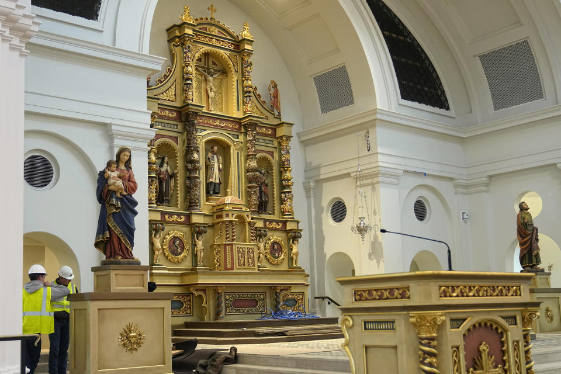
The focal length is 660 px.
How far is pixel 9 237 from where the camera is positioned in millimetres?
8422

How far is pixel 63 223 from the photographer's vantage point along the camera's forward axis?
1164 centimetres

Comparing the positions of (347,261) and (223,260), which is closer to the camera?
(223,260)

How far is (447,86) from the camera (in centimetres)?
1936

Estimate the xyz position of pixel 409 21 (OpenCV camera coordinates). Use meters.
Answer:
(3.63, -4.67, 18.47)

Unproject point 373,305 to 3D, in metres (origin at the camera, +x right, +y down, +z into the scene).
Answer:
(0.71, 0.90, 4.96)

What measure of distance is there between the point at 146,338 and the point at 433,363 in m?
5.18

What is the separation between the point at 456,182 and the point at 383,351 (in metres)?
14.7

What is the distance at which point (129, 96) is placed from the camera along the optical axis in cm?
1280

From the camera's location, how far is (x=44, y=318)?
8.69 m

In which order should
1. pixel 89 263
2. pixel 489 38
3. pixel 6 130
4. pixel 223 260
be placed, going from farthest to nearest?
pixel 489 38 > pixel 223 260 > pixel 89 263 > pixel 6 130

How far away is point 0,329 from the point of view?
816 cm

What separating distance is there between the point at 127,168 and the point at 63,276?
1725 mm

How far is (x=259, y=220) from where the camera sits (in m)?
16.5

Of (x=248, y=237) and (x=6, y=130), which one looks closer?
(x=6, y=130)

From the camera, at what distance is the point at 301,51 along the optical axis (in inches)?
721

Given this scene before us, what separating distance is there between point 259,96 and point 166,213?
451 cm

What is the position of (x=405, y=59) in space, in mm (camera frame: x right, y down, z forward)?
(3457, -3538, 18172)

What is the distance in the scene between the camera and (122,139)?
40.7 feet

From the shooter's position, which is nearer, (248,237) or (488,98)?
(248,237)

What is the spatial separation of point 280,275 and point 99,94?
609cm

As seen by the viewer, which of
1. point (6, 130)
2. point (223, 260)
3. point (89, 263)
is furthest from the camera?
point (223, 260)

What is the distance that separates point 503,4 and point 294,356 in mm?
12380
